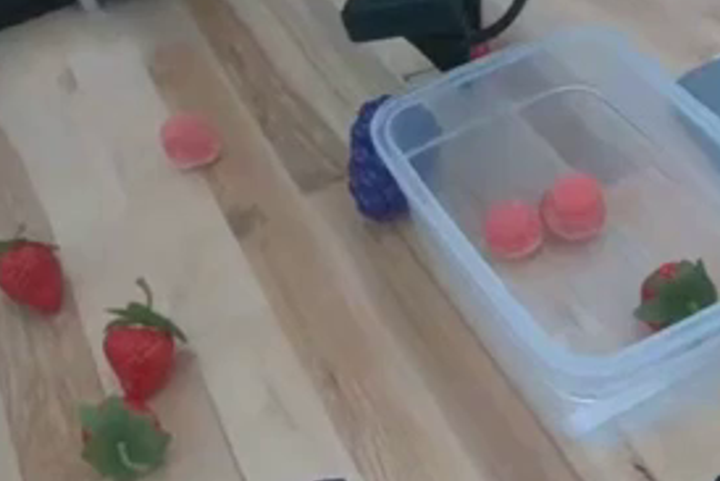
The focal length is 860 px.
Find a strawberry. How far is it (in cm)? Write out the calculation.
Location: (143, 335)
Opposite edges: (115, 311), (165, 379)
Span in pixels = √((165 − 115)² + (379 − 311)²) = 84 px
True span ≈ 3.9 cm
Depth = focal length × true span ÷ span in pixels = 860 × 3.9 ÷ 84 = 39.9 cm
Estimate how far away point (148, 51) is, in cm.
56.7
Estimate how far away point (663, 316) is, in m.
0.365
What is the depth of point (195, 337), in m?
0.418
